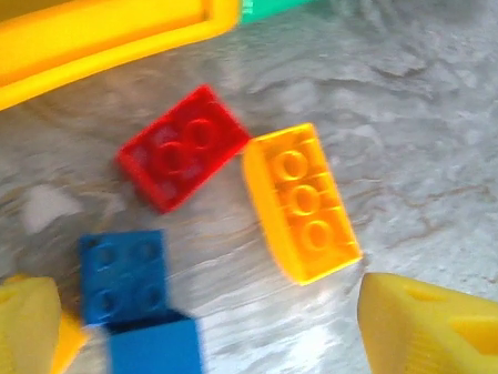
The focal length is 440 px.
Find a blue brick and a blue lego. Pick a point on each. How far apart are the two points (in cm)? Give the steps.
Blue brick: pixel (156, 362), depth ≈ 14.4 cm
Blue lego: pixel (122, 269), depth ≈ 15.9 cm
Difference in the image plane ≈ 3.0 cm
Depth difference = 15.9 − 14.4 = 1.5 cm
Straight-line distance = √(difference in the image plane² + depth difference²) = √(3.0² + 1.5²) = 3.4 cm
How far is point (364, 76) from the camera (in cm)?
24.4
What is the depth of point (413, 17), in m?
0.268
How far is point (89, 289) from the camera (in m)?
0.153
